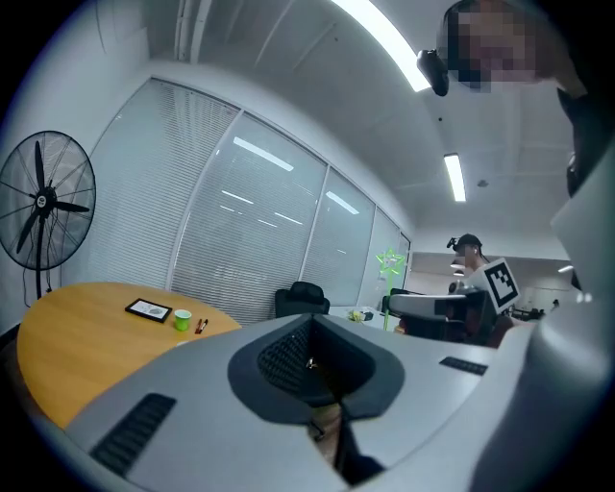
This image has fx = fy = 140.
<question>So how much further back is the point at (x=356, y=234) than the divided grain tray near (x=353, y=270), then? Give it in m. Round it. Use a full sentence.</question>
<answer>I can't spot any divided grain tray.</answer>
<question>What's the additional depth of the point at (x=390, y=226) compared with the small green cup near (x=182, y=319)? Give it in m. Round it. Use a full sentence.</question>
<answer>From the viewpoint, the point at (x=390, y=226) is farther than the small green cup near (x=182, y=319) by approximately 2.0 m.</answer>
